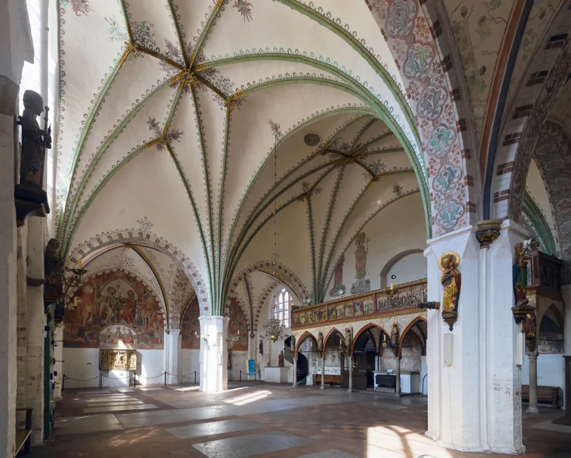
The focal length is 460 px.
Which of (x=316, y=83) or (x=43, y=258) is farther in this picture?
(x=316, y=83)

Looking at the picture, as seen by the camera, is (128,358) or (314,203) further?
(128,358)

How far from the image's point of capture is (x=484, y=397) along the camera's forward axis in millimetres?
7754

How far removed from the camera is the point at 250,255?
22.0m

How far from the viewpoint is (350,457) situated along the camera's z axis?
7.36 m

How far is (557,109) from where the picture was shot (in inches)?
458

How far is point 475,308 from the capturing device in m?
8.02

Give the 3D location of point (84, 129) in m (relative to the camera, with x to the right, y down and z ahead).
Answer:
(-6.12, -3.04, 14.12)

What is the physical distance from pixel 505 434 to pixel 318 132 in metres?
11.0

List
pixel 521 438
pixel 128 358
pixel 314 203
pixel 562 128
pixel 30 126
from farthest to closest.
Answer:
pixel 128 358, pixel 314 203, pixel 562 128, pixel 521 438, pixel 30 126

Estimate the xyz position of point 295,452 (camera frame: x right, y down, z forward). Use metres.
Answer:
(0.16, 3.74, 7.76)

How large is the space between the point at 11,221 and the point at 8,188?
0.28 metres

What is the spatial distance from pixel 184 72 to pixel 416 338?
13.3 m

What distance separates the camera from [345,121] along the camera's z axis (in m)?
15.2

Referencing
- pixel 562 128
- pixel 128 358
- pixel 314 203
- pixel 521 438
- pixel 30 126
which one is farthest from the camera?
pixel 128 358

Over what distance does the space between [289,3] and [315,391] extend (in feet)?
48.6

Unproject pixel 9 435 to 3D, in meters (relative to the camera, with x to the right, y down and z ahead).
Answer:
(-2.29, 1.71, 3.84)

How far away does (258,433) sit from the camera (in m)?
9.42

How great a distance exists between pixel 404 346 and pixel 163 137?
1250 centimetres

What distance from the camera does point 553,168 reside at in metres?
12.7

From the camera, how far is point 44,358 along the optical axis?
9602 mm

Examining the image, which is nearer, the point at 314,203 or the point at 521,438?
the point at 521,438

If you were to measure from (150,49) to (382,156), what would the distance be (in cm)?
946
